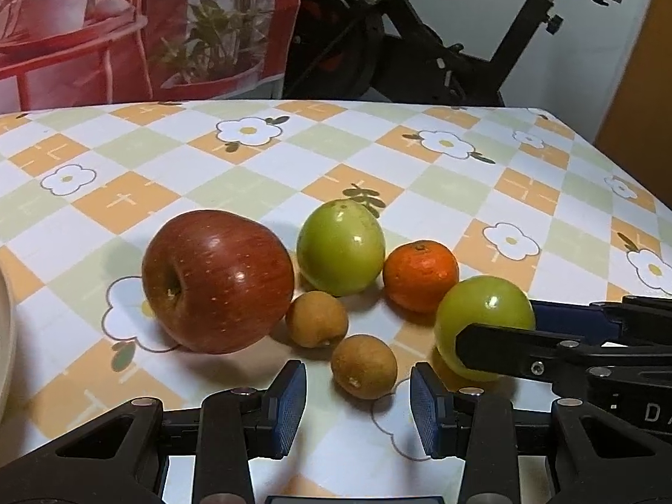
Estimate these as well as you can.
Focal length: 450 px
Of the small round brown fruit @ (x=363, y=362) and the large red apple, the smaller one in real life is the small round brown fruit.
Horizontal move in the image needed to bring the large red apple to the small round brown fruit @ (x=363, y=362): right.
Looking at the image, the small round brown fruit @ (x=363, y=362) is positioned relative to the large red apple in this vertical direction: down.
